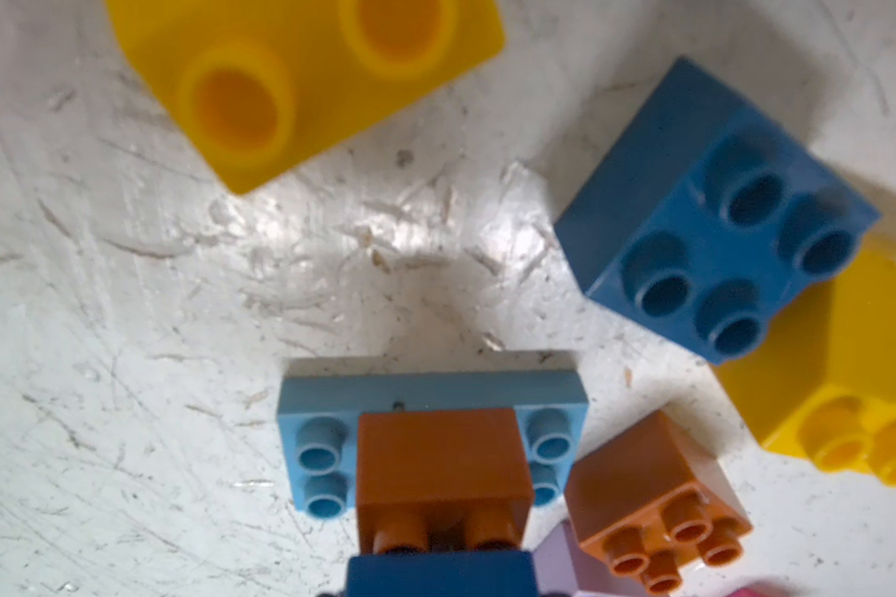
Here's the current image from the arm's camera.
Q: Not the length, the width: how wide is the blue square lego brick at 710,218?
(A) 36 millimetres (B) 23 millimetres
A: A
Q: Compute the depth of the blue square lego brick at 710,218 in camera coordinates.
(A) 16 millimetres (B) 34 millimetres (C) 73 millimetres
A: C
